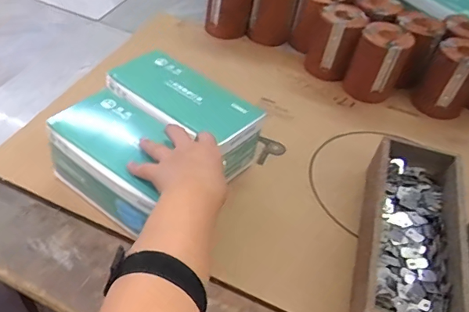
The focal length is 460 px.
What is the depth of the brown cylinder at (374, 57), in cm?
74.2
